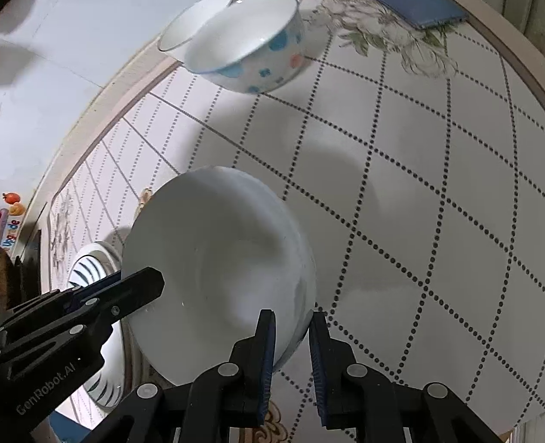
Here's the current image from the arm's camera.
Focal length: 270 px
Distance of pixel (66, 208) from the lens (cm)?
41.5 cm
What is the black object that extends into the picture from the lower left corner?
A gripper finger
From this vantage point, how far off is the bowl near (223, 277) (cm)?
16.9 cm
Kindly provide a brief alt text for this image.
Black gripper at a grey cup-like object on a patterned tablecloth
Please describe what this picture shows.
A black gripper is positioned around a plain grey cup-like object on a patterned tablecloth, with white and patterned crockery nearby.
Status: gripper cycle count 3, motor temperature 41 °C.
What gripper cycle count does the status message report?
3 cycles
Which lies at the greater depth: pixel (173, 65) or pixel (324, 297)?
Pixel (173, 65)
